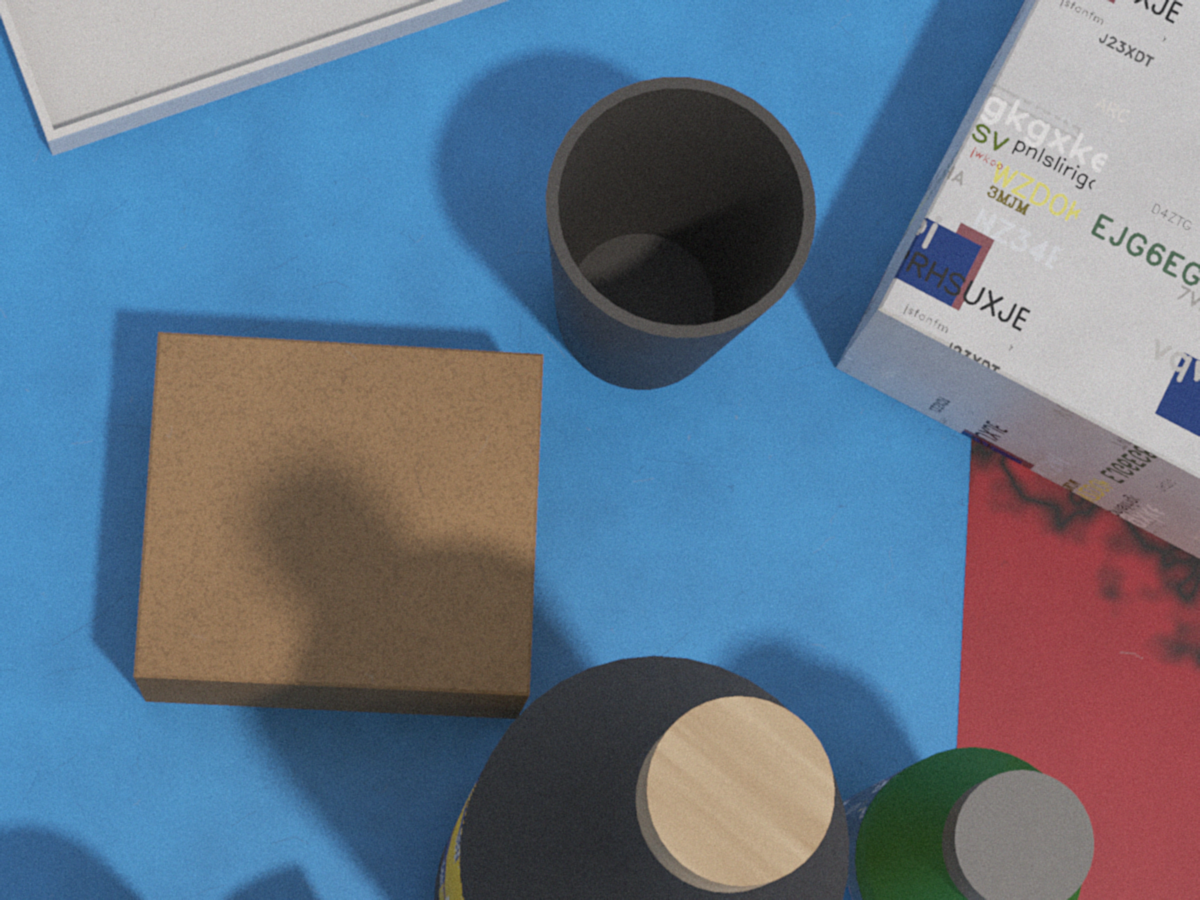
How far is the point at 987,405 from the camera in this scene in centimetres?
74.7

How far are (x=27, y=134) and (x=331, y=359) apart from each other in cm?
12.2

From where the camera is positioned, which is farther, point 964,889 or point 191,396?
point 191,396

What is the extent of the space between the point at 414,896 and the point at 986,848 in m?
0.193

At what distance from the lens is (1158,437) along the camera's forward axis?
2.361ft

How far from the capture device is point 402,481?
0.713 metres

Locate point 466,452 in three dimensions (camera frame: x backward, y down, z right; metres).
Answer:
(-0.717, 0.001, -0.034)

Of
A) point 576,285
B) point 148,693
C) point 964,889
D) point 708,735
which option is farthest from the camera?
point 148,693

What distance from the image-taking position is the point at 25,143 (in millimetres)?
774

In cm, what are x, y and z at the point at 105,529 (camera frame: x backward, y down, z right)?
(-75.4, 2.1, -13.1)

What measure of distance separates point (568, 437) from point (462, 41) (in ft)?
0.380

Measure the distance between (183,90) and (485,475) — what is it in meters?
0.143

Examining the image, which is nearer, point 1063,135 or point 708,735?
point 708,735

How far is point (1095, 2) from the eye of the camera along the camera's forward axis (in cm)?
74.3

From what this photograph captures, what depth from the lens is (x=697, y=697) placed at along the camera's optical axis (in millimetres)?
544

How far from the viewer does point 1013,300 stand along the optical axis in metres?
0.724

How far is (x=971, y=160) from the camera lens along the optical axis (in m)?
0.731

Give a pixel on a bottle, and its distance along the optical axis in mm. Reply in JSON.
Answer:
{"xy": [967, 832], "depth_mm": 603}
